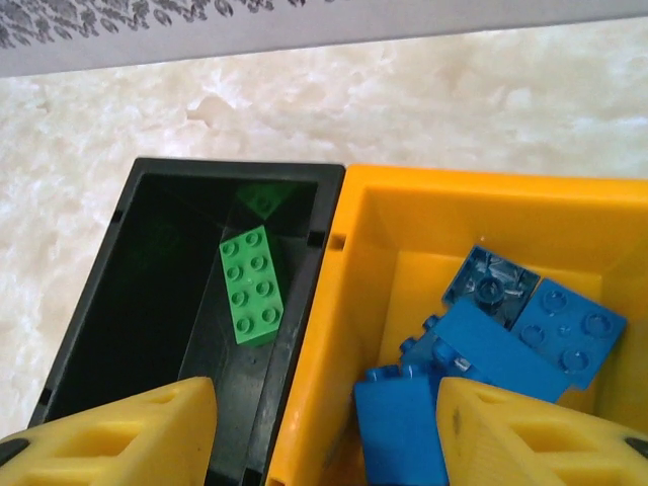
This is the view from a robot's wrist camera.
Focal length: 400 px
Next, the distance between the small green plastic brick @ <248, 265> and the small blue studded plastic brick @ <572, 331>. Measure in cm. roughly 16.3 centimetres
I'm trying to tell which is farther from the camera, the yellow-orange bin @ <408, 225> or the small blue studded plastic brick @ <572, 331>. the yellow-orange bin
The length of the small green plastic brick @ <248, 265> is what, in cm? roughly 6.5 centimetres
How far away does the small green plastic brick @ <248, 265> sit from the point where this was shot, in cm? roughly 23.2 centimetres
